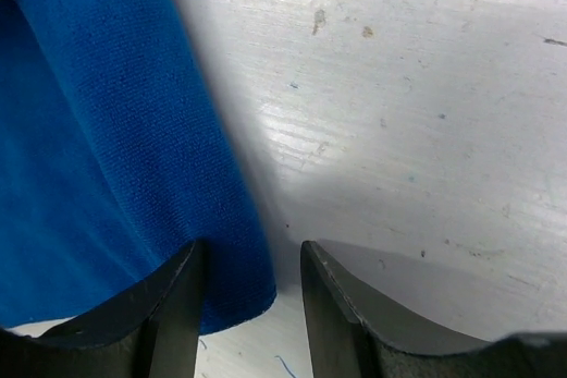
How far apart sideways are the gripper tips and the blue cloth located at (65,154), and in what direction in cm? 7.9 cm left.
Tell me whether the jaws would still fall short of the blue cloth once pushed 9 cm along their axis. No.
